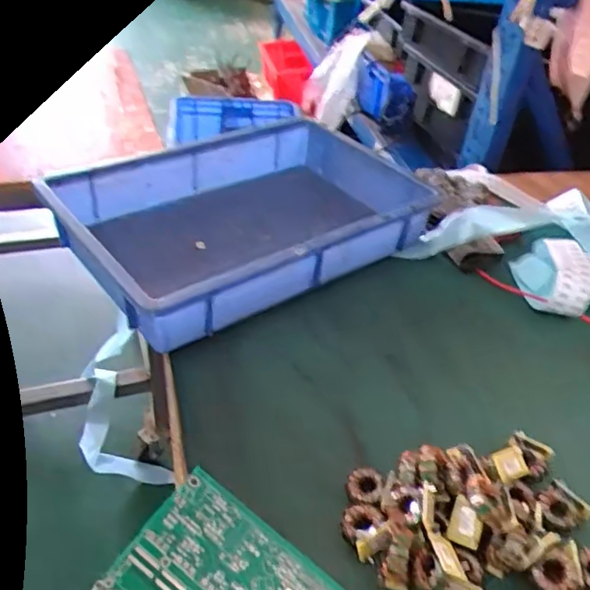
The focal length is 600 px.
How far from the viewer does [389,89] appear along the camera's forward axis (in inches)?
56.26

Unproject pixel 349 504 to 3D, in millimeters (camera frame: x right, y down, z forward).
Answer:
(44, 171, 486)

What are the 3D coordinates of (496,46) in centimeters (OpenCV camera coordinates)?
(30.4, -37.6, 90.1)

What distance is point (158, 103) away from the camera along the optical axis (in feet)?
6.088

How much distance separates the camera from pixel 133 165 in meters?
0.704

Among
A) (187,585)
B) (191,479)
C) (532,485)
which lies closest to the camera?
(187,585)

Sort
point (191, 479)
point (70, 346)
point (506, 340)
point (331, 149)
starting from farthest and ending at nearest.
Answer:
point (70, 346) → point (331, 149) → point (506, 340) → point (191, 479)

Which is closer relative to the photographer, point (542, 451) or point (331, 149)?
point (542, 451)

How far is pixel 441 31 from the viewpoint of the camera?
1075 mm

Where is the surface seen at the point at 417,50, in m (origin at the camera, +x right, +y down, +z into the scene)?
(0.241, -0.482, 1.172)

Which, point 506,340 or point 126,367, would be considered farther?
point 126,367

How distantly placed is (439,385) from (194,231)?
0.346 metres

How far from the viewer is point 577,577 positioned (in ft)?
1.440

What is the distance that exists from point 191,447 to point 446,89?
0.910 meters

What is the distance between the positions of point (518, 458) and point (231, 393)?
262 millimetres

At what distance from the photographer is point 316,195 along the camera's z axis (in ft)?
2.792

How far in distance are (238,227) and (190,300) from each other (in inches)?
10.63

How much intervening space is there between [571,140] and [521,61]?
0.310m

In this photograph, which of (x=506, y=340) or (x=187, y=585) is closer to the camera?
(x=187, y=585)

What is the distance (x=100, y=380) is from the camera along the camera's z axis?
111.3 cm

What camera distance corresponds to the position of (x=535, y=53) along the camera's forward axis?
3.024 ft

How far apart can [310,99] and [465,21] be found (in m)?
0.562

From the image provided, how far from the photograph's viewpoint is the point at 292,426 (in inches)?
21.54
